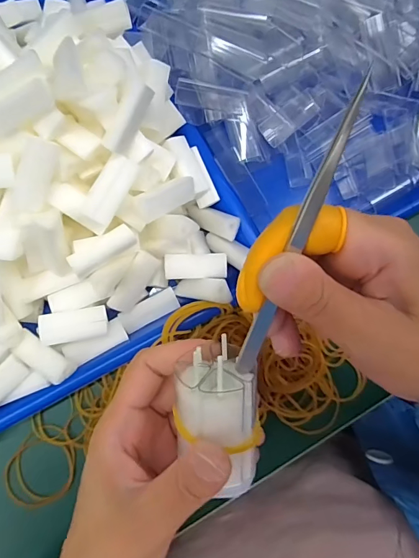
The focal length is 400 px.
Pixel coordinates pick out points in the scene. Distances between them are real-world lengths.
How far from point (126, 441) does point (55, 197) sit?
15.2 cm

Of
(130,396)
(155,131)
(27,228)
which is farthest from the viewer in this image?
(155,131)

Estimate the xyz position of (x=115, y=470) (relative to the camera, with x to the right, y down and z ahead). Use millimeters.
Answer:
(-47, 91, 203)

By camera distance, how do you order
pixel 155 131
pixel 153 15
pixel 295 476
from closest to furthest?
pixel 155 131, pixel 153 15, pixel 295 476

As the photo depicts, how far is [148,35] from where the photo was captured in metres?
0.300

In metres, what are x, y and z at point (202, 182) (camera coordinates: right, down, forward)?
(-0.006, -0.073, 0.287)

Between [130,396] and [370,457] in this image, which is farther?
[370,457]

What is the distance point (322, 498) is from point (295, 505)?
2.0cm

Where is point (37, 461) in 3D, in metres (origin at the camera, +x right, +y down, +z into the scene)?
(-0.128, 0.132, 0.304)

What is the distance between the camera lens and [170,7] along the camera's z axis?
31.0cm

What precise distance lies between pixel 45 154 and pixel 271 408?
0.232 m

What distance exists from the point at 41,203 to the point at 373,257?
19.5cm

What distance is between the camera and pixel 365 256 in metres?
0.161

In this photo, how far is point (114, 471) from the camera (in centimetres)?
20.3

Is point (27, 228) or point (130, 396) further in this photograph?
point (27, 228)

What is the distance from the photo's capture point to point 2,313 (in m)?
0.260

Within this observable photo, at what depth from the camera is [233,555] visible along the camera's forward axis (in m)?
0.271

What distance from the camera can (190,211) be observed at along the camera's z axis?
1.022 ft

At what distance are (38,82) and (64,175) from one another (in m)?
0.058

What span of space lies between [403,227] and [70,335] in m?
0.215

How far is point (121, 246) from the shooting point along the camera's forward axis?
258 mm

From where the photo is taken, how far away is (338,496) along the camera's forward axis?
1.005ft

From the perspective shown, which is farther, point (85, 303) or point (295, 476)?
point (295, 476)
